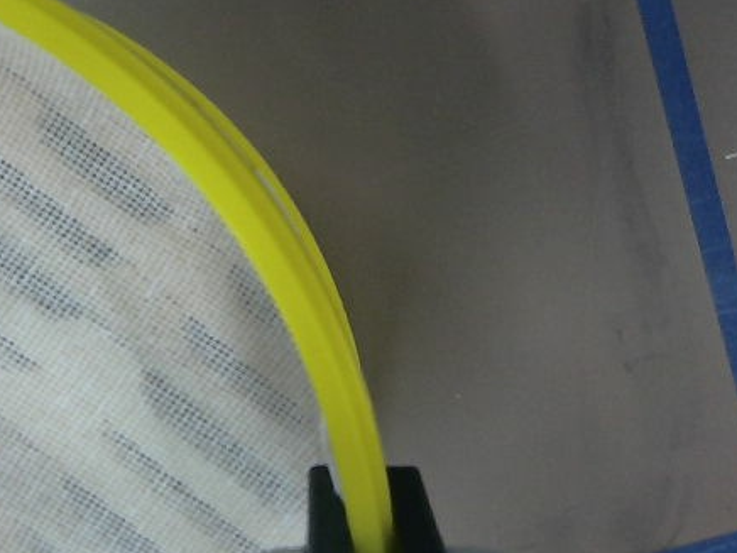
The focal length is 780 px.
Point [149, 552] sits 6 inches from the camera.
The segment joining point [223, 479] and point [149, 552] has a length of 1 inch.
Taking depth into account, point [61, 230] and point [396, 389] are 5 inches apart.
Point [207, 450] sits 6 inches from the camera.
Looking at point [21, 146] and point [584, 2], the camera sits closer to point [21, 146].
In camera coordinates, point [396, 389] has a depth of 10 inches.
